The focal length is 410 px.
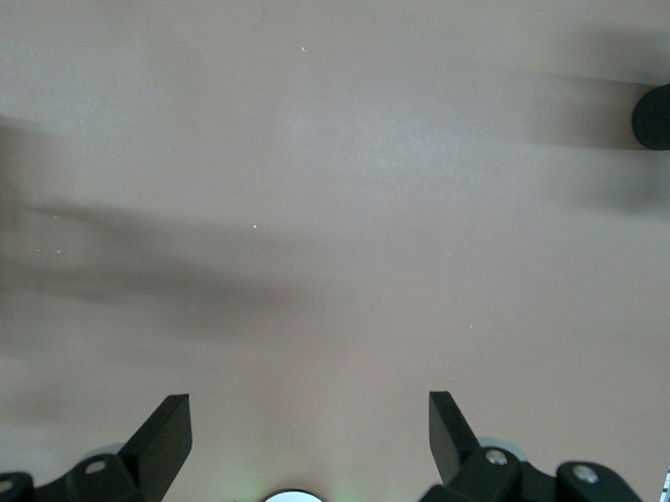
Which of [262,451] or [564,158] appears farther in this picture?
[262,451]

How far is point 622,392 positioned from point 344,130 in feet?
2.14

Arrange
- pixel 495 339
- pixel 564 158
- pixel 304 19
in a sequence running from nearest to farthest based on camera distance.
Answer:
pixel 304 19, pixel 564 158, pixel 495 339

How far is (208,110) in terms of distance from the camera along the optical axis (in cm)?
60.7

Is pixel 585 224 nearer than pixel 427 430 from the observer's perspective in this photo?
Yes

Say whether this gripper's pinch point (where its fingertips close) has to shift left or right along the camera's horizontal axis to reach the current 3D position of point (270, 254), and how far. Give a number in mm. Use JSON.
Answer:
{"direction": "left", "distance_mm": 96}

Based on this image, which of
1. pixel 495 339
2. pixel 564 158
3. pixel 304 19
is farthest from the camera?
pixel 495 339

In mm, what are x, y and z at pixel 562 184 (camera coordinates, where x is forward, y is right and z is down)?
(633, 354, -107)

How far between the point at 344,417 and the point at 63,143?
0.63 m

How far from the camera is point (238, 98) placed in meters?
0.60

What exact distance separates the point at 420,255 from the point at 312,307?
19.4 centimetres

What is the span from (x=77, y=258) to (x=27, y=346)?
0.18 meters

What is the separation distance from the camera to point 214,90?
60.2cm

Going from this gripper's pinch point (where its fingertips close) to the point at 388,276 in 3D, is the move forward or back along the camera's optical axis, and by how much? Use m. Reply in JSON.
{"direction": "forward", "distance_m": 0.492}

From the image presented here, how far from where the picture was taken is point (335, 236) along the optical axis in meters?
0.64

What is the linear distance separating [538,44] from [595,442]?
67.9 centimetres

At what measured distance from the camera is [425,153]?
0.62 metres

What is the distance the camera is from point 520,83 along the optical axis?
60.6 cm

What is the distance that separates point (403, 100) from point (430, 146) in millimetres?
80

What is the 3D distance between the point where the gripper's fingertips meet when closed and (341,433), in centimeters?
60.0

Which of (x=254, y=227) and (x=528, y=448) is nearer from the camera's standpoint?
(x=254, y=227)

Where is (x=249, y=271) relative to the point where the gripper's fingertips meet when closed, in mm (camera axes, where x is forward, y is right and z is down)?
(488, -130, -30)

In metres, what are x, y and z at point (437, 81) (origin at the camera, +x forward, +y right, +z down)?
(0.604, 0.149, -0.257)

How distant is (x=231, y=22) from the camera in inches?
23.05

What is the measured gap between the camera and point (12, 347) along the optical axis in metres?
0.67

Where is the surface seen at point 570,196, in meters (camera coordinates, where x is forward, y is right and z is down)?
(0.637, 0.368, -0.090)

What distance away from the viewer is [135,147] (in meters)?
0.61
